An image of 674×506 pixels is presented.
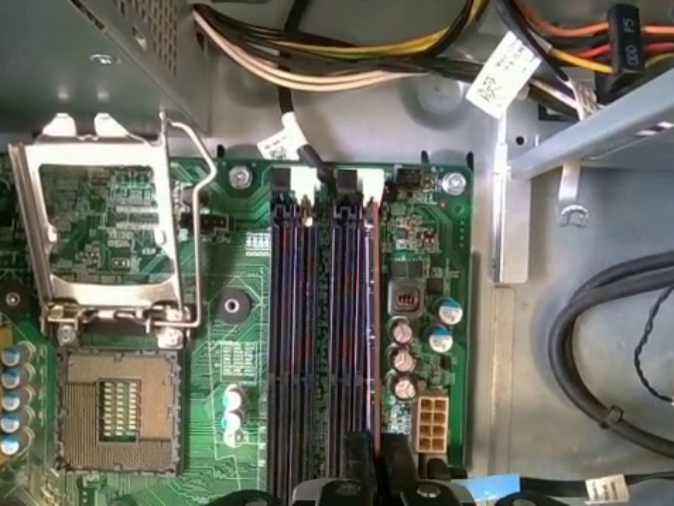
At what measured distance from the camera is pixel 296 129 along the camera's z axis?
0.620 feet

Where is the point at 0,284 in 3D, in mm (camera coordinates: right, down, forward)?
(-115, 11, 188)

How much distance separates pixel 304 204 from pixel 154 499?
11.4 cm

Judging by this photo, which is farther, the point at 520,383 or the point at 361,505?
the point at 520,383

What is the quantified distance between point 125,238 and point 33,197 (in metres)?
0.030

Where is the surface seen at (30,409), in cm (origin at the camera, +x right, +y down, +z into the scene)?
(-10.5, 5.3, 18.7)

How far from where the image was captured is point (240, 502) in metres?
0.104

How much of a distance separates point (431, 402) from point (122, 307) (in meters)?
0.106

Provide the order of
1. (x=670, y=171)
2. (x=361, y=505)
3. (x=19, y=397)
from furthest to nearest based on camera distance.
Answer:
(x=670, y=171), (x=19, y=397), (x=361, y=505)

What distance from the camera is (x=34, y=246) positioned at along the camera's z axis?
0.177 m

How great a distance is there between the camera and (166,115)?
0.164 meters

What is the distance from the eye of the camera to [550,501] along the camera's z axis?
10.6 cm

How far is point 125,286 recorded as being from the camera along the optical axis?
18.3 cm

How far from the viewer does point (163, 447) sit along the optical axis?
0.614ft

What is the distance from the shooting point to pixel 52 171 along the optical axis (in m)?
0.180

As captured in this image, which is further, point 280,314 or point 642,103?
point 280,314

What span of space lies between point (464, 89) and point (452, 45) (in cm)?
1.7

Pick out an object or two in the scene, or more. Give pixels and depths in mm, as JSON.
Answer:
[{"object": "green motherboard", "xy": [232, 356], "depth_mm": 189}]
